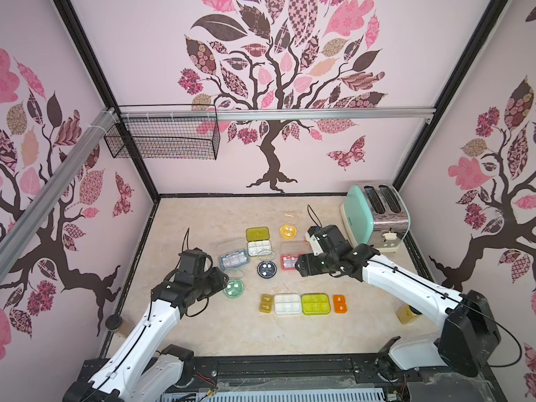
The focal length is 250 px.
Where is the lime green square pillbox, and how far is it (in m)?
(313, 304), 0.878 m
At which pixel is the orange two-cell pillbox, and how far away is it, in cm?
(339, 300), 88.6 cm
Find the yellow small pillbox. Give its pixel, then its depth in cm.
(266, 305), 86.3 cm
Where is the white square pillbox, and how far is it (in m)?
(285, 304), 0.875 m
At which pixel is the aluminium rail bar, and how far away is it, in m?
(112, 114), 0.874 m
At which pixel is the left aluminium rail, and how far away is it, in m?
(107, 120), 0.846 m
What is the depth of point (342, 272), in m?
0.616
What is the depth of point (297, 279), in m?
0.952
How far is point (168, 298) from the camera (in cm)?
54.4
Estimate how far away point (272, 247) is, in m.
1.040
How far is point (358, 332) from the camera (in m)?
0.827
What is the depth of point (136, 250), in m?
1.089
